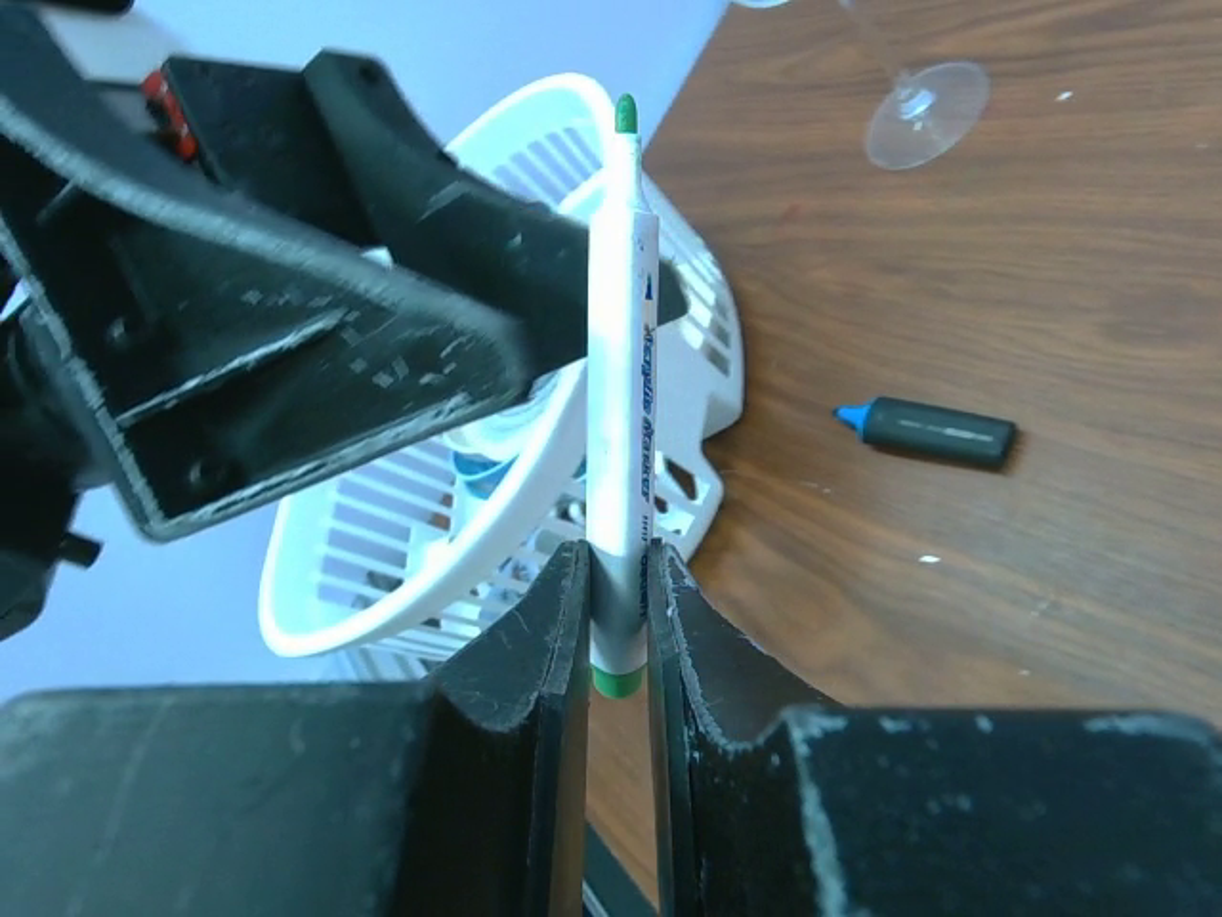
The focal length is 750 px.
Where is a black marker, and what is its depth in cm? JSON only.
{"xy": [965, 438], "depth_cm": 35.9}
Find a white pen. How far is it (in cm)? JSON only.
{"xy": [621, 371], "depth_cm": 13.4}
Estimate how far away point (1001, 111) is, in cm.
43.9
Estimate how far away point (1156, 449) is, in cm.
31.2
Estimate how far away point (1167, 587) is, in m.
0.290
